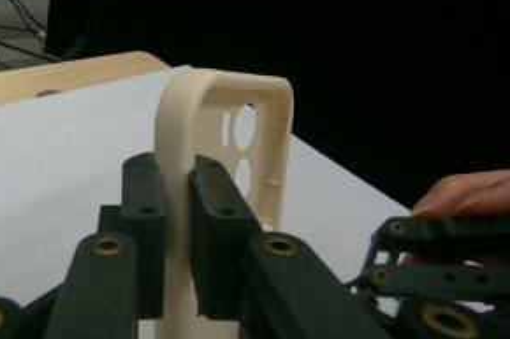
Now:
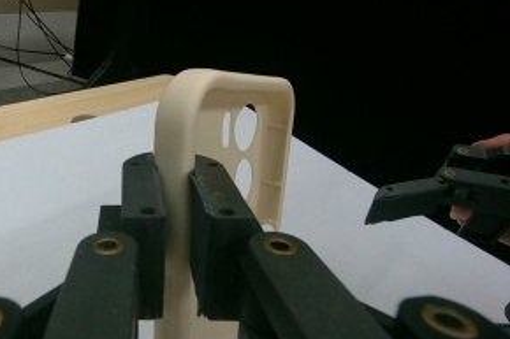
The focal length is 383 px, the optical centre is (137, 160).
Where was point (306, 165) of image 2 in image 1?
hidden
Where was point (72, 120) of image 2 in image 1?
[37, 95]
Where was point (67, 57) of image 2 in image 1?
[41, 34]
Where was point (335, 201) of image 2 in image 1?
[306, 183]
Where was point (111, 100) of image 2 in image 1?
[80, 76]
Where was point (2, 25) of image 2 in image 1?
out of view
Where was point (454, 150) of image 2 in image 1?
moved
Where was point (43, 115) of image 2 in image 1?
[5, 88]
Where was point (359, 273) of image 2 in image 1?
[328, 255]
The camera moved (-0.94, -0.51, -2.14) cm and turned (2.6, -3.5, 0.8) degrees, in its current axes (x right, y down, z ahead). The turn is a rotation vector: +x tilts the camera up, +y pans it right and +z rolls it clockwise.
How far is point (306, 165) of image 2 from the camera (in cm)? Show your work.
Same point in image 1: hidden, so can't triangulate
Estimated depth ≈ 51.1 cm
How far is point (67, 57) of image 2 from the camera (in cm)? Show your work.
Same point in image 1: (41, 34)
Lens distortion: small
Corrected for the turn = (41, 34) rotated by (-2.6, 3.5, -0.8) degrees = (65, 56)
Disparity in x = 65 - 67 = -2 px, too small to triangulate
Estimated depth ≈ 205.6 cm
